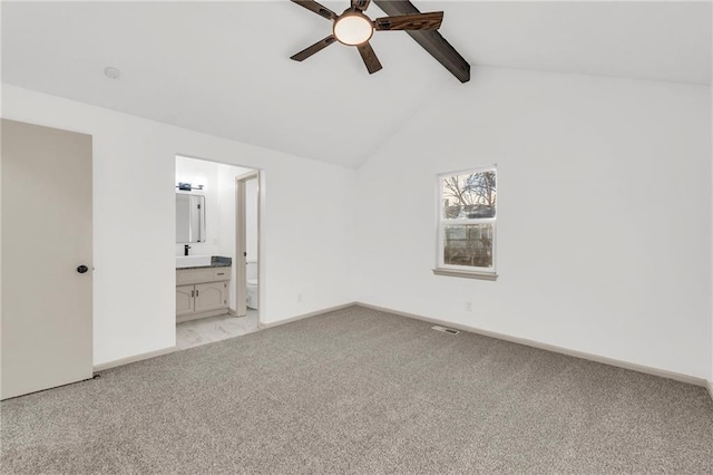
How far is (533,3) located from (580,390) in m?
2.94

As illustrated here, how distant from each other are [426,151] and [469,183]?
2.51ft

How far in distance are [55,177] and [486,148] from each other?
13.8 ft

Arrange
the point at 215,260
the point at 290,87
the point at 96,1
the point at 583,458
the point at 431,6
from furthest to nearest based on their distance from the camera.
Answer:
the point at 215,260, the point at 290,87, the point at 431,6, the point at 96,1, the point at 583,458

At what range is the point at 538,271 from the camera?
3451 millimetres

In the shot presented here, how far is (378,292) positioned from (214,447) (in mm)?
3434

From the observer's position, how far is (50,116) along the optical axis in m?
2.61

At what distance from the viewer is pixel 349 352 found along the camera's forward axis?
3277 millimetres

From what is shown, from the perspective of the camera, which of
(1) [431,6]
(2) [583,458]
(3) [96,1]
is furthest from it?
(1) [431,6]

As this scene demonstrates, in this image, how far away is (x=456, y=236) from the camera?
4273 mm

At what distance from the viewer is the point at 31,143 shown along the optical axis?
244 centimetres

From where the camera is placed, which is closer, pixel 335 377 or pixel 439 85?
pixel 335 377

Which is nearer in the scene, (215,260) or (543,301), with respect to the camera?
(543,301)

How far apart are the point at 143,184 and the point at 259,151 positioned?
54.9 inches

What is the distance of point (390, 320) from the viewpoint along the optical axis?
443 centimetres

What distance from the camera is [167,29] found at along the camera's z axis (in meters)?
2.37

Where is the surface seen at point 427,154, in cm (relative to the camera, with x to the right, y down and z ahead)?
(98, -115, 441)

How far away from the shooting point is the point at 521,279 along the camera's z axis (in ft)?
11.7

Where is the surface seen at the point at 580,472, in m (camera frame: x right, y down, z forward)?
(1.16, 1.22, 1.65)

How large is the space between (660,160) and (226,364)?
4.26 m

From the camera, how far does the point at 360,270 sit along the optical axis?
5.30 meters

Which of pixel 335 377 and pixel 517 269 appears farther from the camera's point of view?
pixel 517 269

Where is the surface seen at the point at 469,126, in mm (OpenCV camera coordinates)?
(1403, -1375, 3959)
